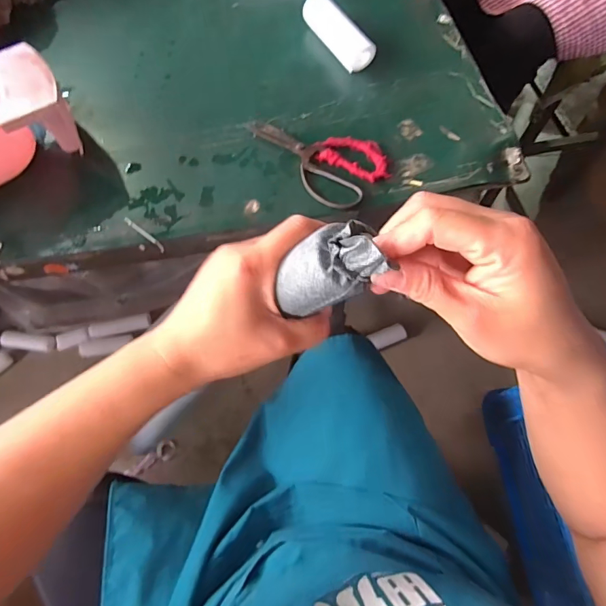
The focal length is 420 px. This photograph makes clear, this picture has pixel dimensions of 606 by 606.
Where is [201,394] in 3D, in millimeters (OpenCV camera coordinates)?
(-271, 234, 1120)

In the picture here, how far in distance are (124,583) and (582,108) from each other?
5.742 ft

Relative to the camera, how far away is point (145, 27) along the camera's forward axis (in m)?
0.678

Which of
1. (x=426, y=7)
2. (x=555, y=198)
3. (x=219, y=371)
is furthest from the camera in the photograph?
(x=555, y=198)

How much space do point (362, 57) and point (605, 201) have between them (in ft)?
3.351

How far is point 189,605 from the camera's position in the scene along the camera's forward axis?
0.457m

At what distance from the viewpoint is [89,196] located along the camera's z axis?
0.543m

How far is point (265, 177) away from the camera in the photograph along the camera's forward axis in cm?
53.5

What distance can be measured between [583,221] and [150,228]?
1.338 metres

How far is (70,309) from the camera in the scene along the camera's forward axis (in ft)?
3.941

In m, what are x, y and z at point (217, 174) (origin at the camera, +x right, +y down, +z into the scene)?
(-0.116, -0.175, 0.543)

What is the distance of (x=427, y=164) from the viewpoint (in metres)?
0.538

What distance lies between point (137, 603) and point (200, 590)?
7.5 cm

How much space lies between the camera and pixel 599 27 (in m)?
0.749

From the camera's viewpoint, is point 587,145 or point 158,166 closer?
point 158,166

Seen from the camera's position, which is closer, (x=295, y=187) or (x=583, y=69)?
(x=295, y=187)

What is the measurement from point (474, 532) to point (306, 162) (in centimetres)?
47.3

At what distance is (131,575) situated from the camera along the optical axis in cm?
50.0

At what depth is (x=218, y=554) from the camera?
0.495 metres

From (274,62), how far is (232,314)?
533 millimetres

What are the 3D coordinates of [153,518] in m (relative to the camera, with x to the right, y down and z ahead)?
(-0.191, 0.269, 0.551)

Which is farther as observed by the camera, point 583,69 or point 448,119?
point 583,69

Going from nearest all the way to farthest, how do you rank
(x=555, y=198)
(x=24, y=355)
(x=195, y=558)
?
(x=195, y=558)
(x=24, y=355)
(x=555, y=198)
